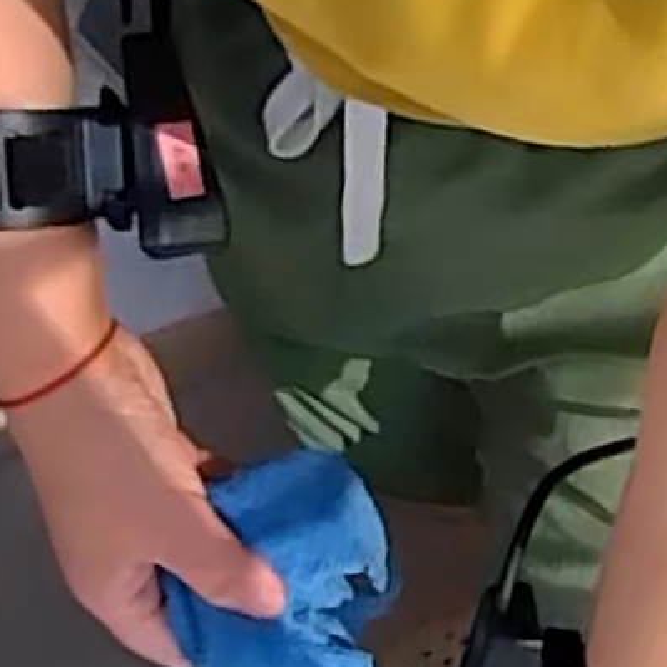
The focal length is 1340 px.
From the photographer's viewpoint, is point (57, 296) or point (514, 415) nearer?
point (57, 296)

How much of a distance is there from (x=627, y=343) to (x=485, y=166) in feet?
0.41

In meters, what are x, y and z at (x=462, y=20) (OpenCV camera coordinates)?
(0.022, -0.052, 0.230)

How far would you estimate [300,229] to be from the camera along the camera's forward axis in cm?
56.3

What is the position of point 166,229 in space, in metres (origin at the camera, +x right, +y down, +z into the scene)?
(-0.055, -0.034, 0.441)

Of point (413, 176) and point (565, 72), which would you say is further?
point (413, 176)

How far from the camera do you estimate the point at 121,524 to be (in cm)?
44.8

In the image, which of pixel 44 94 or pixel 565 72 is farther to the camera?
pixel 44 94

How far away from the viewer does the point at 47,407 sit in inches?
17.05

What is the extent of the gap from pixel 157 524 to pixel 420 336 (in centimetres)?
17.4

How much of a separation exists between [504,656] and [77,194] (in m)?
0.20

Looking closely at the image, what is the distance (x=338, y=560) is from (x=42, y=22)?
20.0cm

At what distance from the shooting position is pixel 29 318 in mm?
413

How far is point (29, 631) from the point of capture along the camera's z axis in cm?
143.0

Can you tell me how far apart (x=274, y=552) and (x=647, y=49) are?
0.28 metres

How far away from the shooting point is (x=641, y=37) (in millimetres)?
212

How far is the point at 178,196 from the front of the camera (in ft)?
1.45

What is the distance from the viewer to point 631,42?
0.704 feet

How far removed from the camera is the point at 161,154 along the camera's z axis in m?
0.44

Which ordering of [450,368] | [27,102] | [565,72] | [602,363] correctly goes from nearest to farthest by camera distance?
[565,72] → [27,102] → [602,363] → [450,368]

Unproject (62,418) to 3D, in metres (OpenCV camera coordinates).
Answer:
(-0.088, 0.028, 0.435)

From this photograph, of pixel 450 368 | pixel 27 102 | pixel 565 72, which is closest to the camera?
pixel 565 72
